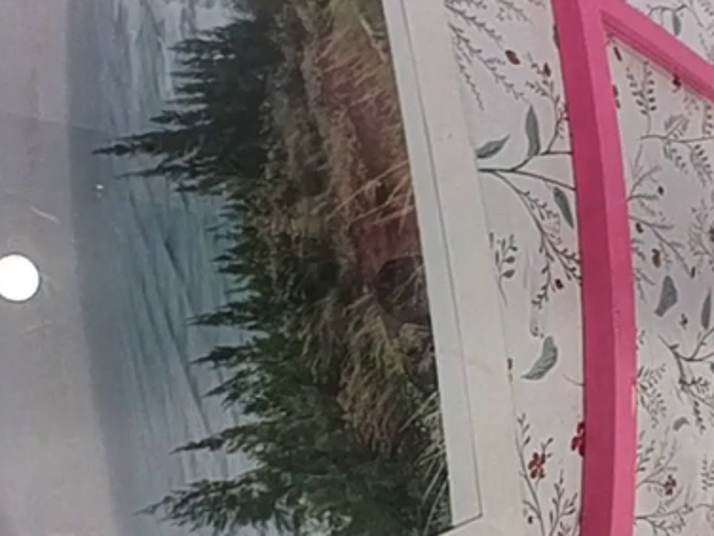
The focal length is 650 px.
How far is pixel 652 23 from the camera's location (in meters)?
0.376

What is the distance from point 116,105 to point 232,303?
0.234 feet

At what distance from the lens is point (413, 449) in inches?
9.11

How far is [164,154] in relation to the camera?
0.629 feet

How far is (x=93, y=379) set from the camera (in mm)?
171

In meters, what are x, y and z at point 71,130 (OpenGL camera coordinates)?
(-0.084, 0.041, -0.176)

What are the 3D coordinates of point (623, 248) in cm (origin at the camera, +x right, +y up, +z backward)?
(13.3, 0.9, -30.5)

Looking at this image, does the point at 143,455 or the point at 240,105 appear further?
the point at 240,105

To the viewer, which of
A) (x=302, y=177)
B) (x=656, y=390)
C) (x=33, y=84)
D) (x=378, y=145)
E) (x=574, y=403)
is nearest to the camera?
(x=33, y=84)

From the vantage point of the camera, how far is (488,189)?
0.923 feet

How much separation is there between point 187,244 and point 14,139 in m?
0.061

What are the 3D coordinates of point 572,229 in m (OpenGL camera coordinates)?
(0.109, 0.019, -0.314)

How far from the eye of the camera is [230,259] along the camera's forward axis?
7.88 inches

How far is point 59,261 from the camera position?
169mm

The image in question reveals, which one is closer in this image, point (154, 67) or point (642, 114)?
point (154, 67)

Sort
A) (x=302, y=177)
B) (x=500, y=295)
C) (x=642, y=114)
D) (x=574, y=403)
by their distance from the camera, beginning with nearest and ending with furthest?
(x=302, y=177)
(x=500, y=295)
(x=574, y=403)
(x=642, y=114)

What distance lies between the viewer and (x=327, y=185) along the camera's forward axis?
225mm

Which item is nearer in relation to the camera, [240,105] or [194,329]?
[194,329]

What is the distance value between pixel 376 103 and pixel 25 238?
0.139 m

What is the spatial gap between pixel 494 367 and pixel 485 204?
71 mm

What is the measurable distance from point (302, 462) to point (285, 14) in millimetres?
159

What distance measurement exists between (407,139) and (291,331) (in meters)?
0.091

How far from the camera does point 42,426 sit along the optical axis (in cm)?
16.0
